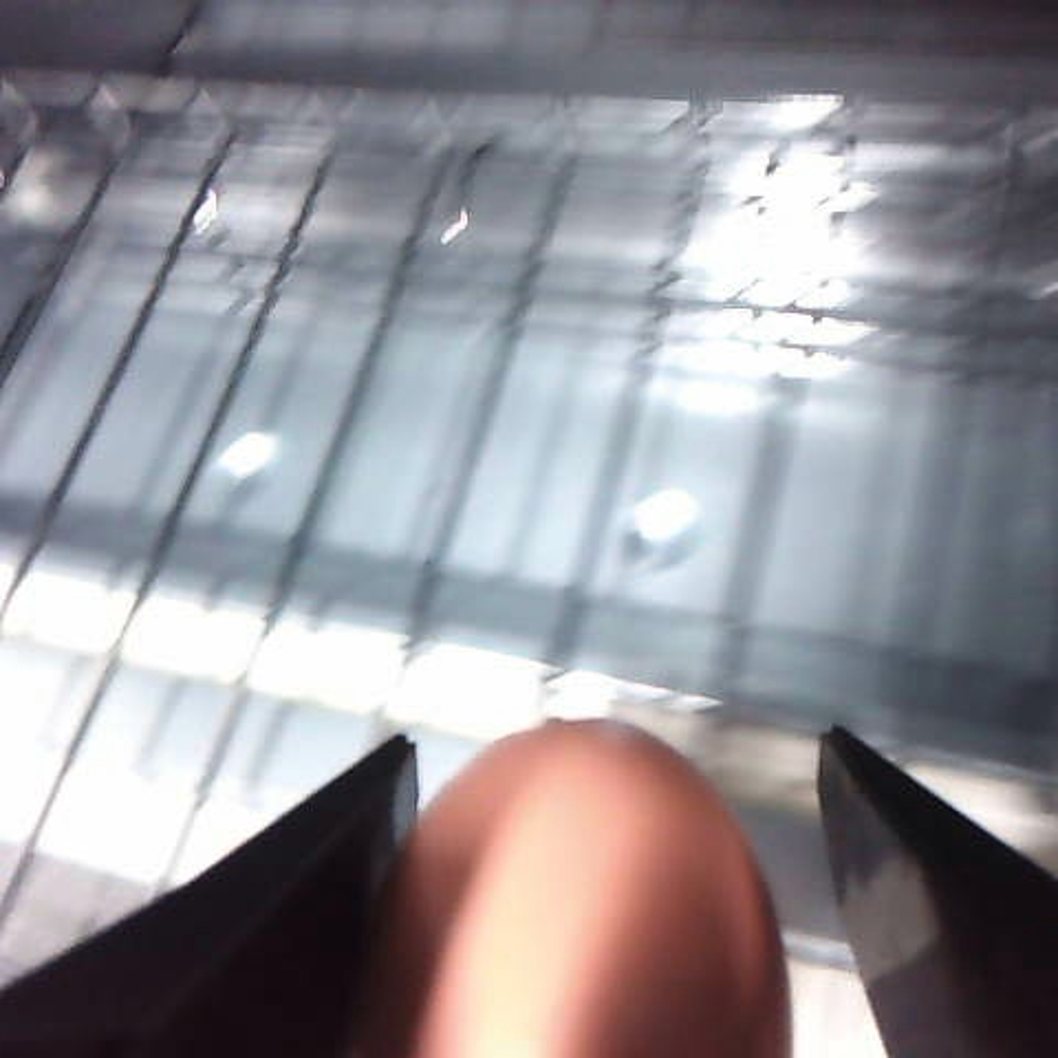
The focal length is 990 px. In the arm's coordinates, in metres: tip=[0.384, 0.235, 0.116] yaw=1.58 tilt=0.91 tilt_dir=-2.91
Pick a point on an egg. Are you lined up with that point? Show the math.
Egg: pixel (580, 904)
Spot straight below the gripper: (624, 764)
Error right in the image ≈ 0.004 m
Error up in the image ≈ -0.020 m
Image right, in the arm's axes = (cos(yaw), sin(yaw)) = (cos(1.58), sin(1.58)) = (-0.009, 1.000)
Image up, in the arm's axes = (-sin(yaw), cos(yaw)) = (-1.000, -0.009)
Move = error right * image right + error up * image up = 0.004 * (-0.009, 1.000) + (-0.020) * (-1.000, -0.009) = (0.020, 0.004) m
Goal = tip + move = (0.384, 0.235) + (0.020, 0.004) = (0.404, 0.239) m
Length of the move = sqrt(0.020^2 + 0.004^2) = 0.02040 m
Lined up (within 0.02 m)? 0.02040 >= 0.02, so no
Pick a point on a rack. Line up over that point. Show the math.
Rack: pixel (338, 488)
Spot straight below the gripper: (624, 764)
Error right in the image ≈ -0.089 m
Error up in the image ≈ 0.091 m
Image right, in the arm's axes = (cos(yaw), sin(yaw)) = (cos(1.58), sin(1.58)) = (-0.009, 1.000)
Image up, in the arm's axes = (-sin(yaw), cos(yaw)) = (-1.000, -0.009)
Move = error right * image right + error up * image up = -0.089 * (-0.009, 1.000) + 0.091 * (-1.000, -0.009) = (-0.090, -0.090) m
Goal = tip + move = (0.384, 0.235) + (-0.090, -0.090) = (0.294, 0.145) m
Length of the move = sqrt((-0.090)^2 + (-0.090)^2) = 0.127 m
Lined up before moving (within 0.02 m)? 0.127 >= 0.02, so no
